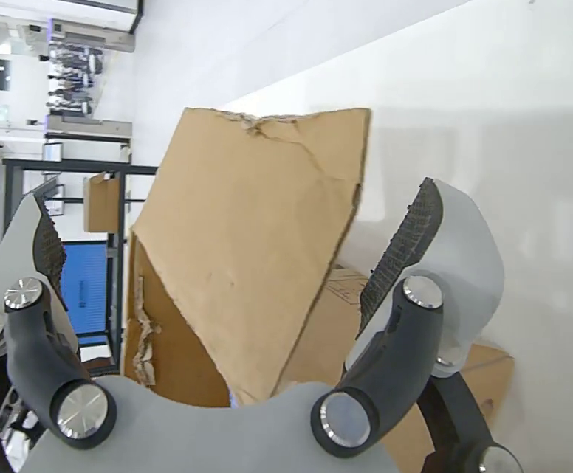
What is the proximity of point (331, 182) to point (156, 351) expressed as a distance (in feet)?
0.972

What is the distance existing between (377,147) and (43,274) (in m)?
0.244

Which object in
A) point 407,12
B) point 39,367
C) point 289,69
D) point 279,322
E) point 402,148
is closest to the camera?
point 39,367

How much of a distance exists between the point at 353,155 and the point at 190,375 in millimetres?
331

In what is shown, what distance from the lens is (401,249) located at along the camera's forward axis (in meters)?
0.096

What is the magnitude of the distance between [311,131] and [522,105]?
0.132 meters

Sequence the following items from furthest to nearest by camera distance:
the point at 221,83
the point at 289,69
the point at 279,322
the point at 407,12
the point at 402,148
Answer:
the point at 221,83 → the point at 289,69 → the point at 407,12 → the point at 402,148 → the point at 279,322

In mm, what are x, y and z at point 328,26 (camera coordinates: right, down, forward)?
(149, -724, 1161)

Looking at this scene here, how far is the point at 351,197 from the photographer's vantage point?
11.8 cm

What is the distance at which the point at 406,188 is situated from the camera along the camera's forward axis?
26.0 cm

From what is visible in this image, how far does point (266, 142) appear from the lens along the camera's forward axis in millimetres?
161

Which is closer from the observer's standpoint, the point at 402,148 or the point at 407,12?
the point at 402,148

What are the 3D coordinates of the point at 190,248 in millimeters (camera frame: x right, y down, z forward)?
(-57, 7, 203)

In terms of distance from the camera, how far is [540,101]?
186mm

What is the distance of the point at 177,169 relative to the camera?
24.8 cm

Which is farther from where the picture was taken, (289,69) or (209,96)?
(209,96)

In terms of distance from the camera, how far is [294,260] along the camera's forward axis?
0.134m

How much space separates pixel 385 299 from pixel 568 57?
17.6cm

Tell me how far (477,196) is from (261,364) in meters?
0.160

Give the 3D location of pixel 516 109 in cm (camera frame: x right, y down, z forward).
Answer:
(12.3, -6.7, 19.6)

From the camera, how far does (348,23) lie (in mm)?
1083

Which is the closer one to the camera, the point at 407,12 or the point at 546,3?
the point at 546,3

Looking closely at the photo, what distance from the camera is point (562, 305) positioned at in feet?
0.630
